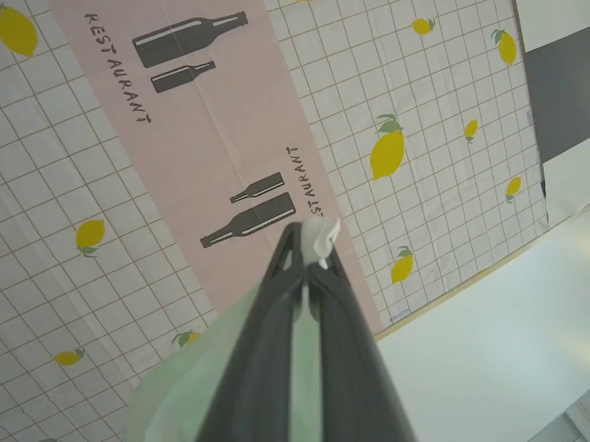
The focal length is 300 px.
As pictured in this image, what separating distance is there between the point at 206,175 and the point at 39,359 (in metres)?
0.443

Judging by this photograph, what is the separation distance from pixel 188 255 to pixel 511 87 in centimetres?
82.5

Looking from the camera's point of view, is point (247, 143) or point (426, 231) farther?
point (426, 231)

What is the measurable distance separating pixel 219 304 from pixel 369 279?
337mm

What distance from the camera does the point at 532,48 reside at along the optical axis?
27.22 inches

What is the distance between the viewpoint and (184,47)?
1.636 feet

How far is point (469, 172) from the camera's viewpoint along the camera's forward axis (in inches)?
28.19

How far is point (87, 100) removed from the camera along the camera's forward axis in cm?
47.5

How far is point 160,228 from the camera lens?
54.2cm

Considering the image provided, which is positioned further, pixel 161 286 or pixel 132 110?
pixel 161 286

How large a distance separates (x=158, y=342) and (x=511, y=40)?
3.327ft

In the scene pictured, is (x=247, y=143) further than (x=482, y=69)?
No

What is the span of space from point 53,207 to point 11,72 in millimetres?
221

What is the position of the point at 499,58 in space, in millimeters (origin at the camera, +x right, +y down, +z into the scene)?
(476, -380, 669)

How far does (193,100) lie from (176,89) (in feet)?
0.103

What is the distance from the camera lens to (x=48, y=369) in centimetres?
52.6

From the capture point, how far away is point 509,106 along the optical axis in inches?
27.76

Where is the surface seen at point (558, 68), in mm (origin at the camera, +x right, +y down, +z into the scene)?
(676, -392, 728)

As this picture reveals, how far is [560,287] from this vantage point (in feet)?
2.418

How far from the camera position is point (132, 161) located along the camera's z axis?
510mm

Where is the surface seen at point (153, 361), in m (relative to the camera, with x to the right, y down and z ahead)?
(-0.271, 0.271, 0.577)
